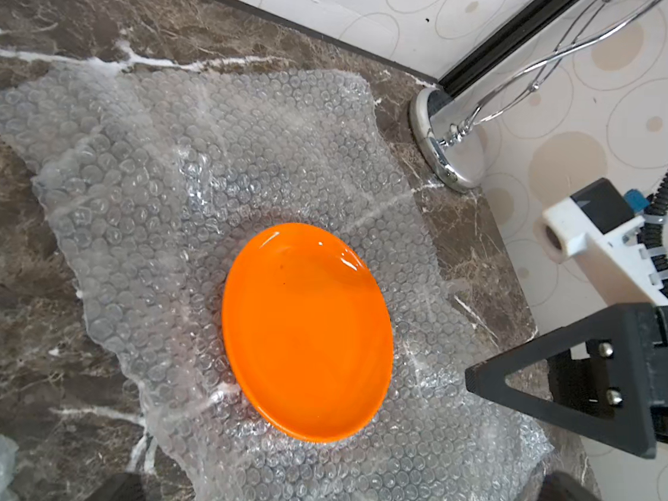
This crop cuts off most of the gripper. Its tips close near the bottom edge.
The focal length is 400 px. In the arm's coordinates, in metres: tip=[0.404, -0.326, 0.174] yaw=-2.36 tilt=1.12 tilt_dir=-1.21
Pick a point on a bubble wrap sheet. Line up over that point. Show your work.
Bubble wrap sheet: at (174, 161)
Spot straight below the gripper: (134, 498)
Error right in the image: about -0.021 m (measured parallel to the ground, though from here the point appears right of the landing spot)
Error up in the image: about 0.195 m
Image right, in the arm's axes = (cos(yaw), sin(yaw)) = (cos(-2.36), sin(-2.36)) = (-0.710, -0.704)
Image up, in the arm's axes = (-sin(yaw), cos(yaw)) = (0.704, -0.710)
Move = error right * image right + error up * image up = -0.021 * (-0.710, -0.704) + 0.195 * (0.704, -0.710) = (0.152, -0.124) m
Goal = tip + move = (0.404, -0.326) + (0.152, -0.124) = (0.556, -0.450) m
Distance to move = sqrt(0.152^2 + (-0.124)^2) = 0.196 m
Lined up before the move (within 0.02 m)? 0.196 >= 0.02, so no
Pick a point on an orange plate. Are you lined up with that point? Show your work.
Orange plate: at (309, 337)
Spot straight below the gripper: (134, 498)
Error right in the image: about 0.103 m
Error up in the image: about 0.102 m
Image right, in the arm's axes = (cos(yaw), sin(yaw)) = (cos(-2.36), sin(-2.36)) = (-0.710, -0.704)
Image up, in the arm's axes = (-sin(yaw), cos(yaw)) = (0.704, -0.710)
Move = error right * image right + error up * image up = 0.103 * (-0.710, -0.704) + 0.102 * (0.704, -0.710) = (-0.001, -0.145) m
Goal = tip + move = (0.404, -0.326) + (-0.001, -0.145) = (0.403, -0.471) m
Distance to move = sqrt((-0.001)^2 + (-0.145)^2) = 0.145 m
Lined up (within 0.02 m)? 0.145 >= 0.02, so no
